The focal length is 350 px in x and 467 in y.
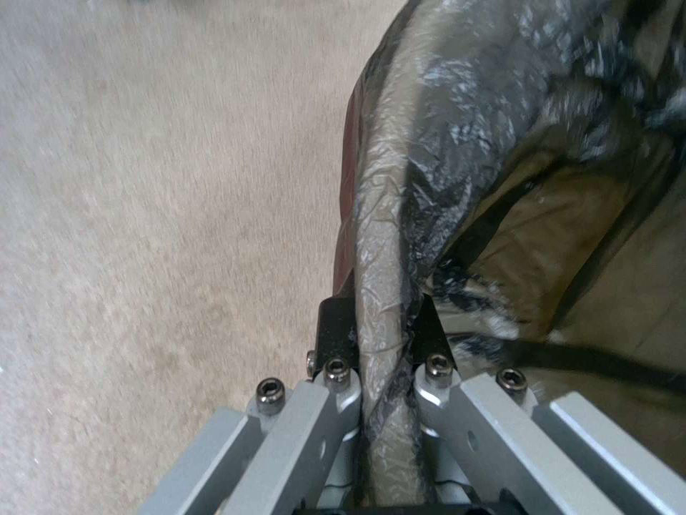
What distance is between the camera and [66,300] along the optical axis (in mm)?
335

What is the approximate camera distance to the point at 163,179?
0.38 metres

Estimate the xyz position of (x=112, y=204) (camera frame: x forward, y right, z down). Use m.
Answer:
(0.366, -0.242, -0.044)

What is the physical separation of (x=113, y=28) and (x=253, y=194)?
0.24m

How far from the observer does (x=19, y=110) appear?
384 millimetres

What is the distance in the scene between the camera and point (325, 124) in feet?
1.41

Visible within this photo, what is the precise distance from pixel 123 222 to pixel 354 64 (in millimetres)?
312

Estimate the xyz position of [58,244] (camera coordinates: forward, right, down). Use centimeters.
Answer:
(34.8, -28.5, -1.2)

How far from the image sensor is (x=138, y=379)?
326mm

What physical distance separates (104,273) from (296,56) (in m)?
0.29

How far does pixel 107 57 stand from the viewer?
0.41 m

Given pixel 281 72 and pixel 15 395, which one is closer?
pixel 15 395

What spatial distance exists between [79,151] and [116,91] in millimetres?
69

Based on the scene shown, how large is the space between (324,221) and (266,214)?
6.3 cm

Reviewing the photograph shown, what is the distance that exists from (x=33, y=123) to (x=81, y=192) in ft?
0.29

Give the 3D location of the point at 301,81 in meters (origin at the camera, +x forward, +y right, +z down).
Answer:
(0.442, -0.051, -0.170)

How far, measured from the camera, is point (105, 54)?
416 millimetres

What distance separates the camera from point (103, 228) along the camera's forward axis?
0.36 metres

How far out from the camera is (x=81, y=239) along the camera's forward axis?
0.35 metres

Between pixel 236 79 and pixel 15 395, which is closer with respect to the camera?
pixel 15 395
